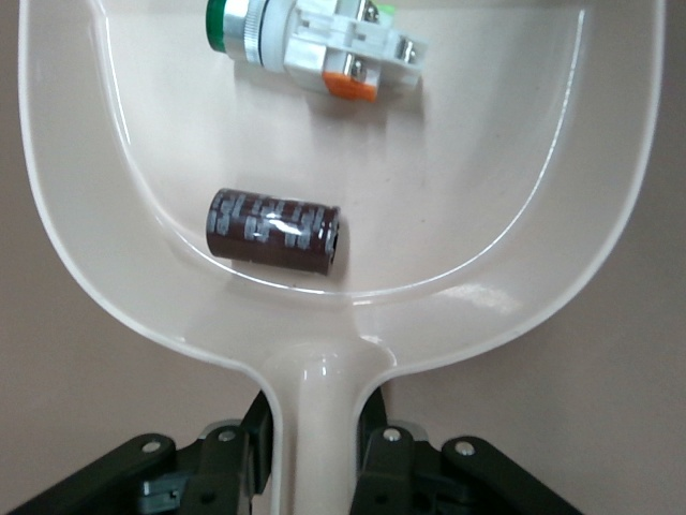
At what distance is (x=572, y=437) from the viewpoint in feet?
0.646

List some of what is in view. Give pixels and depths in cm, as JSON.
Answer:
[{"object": "dark block", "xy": [276, 230], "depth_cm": 18.5}, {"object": "pan", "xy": [450, 193], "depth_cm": 19.7}]

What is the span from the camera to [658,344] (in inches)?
7.38

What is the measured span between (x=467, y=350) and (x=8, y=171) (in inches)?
8.99

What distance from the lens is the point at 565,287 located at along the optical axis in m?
0.152

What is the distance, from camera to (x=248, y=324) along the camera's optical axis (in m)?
0.171

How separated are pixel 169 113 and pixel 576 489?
270mm

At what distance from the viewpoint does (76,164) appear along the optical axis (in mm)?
171

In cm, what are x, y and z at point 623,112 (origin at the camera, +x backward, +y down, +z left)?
(-17.3, -6.3, -11.7)

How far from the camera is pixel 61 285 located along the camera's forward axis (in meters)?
0.208

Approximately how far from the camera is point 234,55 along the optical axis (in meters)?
0.180

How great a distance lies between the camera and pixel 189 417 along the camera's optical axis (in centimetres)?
21.3

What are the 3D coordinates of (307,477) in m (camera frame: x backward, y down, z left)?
(-0.128, 0.067, 0.012)

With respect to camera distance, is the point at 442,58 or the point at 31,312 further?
the point at 31,312

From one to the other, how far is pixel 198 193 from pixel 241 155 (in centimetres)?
2.8

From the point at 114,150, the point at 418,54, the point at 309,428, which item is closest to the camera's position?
the point at 309,428

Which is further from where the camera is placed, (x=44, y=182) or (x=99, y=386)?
(x=99, y=386)
